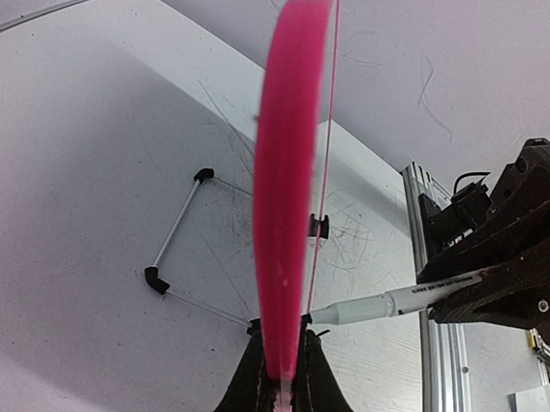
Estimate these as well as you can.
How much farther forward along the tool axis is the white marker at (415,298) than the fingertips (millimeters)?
That'd be 18 mm.
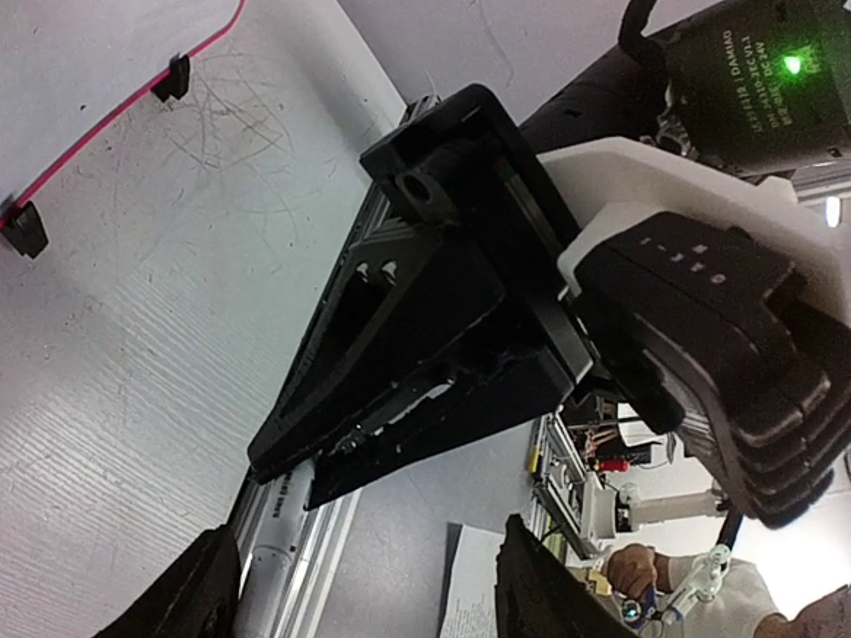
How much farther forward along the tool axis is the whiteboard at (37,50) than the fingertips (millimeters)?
That'd be 126 mm.
